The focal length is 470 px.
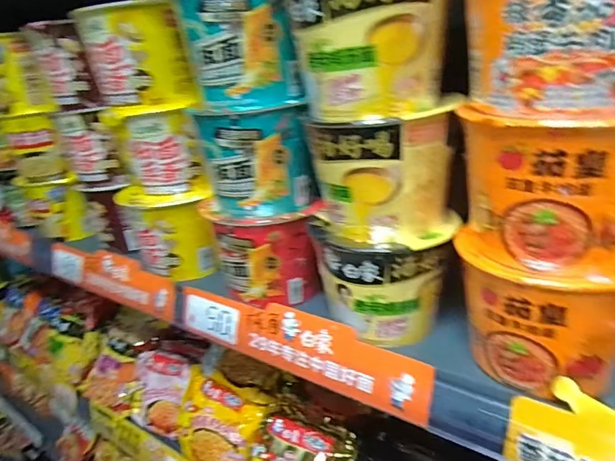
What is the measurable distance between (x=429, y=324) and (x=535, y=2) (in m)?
0.273

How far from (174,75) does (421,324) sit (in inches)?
14.54

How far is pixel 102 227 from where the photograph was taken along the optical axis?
0.695m

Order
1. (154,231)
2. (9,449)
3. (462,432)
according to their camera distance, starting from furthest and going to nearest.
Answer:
(9,449) → (154,231) → (462,432)

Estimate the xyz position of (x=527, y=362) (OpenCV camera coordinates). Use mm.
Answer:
(158, 96, 354)

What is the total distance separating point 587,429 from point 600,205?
15.5cm

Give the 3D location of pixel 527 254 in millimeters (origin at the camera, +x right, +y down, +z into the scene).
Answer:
(147, 16, 328)

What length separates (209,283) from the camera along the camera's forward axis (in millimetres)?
622

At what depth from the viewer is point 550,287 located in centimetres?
32.3

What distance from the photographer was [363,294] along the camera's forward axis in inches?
16.27

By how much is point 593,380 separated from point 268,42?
1.202 feet

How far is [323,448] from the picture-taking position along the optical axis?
2.107 feet

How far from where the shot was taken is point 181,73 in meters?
0.517

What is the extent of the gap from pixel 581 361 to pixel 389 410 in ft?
0.500

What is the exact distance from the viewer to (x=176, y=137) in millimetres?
529

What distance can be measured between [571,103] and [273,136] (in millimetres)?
238

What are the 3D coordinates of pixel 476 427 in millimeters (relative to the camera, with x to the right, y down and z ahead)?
(130, 152, 374)

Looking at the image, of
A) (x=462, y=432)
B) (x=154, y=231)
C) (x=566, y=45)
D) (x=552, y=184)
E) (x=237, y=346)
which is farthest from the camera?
(x=154, y=231)

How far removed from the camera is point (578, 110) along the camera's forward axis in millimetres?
278

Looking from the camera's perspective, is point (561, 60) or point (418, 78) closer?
point (561, 60)

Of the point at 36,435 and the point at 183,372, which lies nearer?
the point at 183,372

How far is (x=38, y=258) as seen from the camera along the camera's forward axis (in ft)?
2.389
